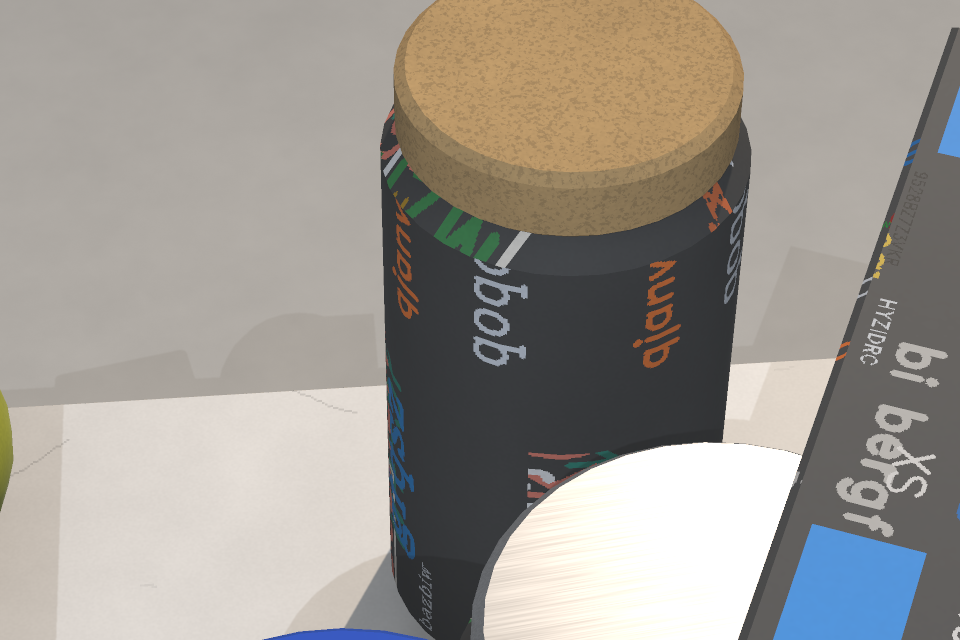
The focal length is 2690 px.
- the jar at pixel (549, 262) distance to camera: 46.8 centimetres
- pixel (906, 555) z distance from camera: 21.8 centimetres
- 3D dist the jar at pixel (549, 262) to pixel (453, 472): 6.3 centimetres
